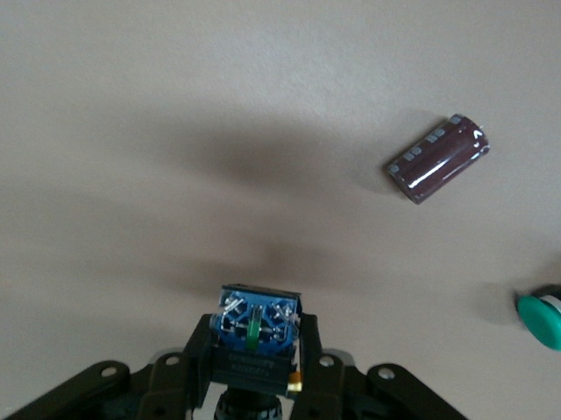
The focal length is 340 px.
How much jaw opening does the maroon cylinder require, in centimeters? -> about 3.0 centimetres
Identify the one closer to the camera: the maroon cylinder or the green-capped button. -> the maroon cylinder
If you measured straight from the green-capped button at column 543, row 320 to the maroon cylinder at column 436, row 159 with a ruler, what would you get, in centimeters? -> about 13.8 centimetres
